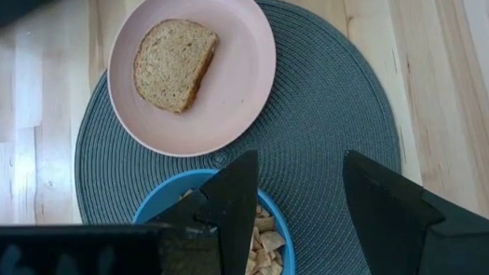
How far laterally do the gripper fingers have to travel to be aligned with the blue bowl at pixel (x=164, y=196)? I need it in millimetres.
left 110 millimetres
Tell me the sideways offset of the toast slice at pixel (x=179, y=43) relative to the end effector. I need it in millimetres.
left 116 millimetres
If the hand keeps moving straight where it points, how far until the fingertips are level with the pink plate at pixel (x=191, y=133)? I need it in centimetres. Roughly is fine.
20 centimetres
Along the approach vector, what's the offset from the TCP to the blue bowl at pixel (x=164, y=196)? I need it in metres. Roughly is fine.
0.13 metres
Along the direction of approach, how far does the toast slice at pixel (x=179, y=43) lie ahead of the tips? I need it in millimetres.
242 millimetres
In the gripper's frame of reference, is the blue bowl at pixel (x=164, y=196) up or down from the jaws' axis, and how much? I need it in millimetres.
down 112 millimetres
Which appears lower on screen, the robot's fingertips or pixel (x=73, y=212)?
pixel (x=73, y=212)
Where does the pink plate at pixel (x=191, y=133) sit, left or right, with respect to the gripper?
left
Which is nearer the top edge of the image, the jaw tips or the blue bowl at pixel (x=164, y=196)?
the jaw tips
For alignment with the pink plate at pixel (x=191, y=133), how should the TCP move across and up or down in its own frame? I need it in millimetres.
left 101 millimetres and down 81 millimetres
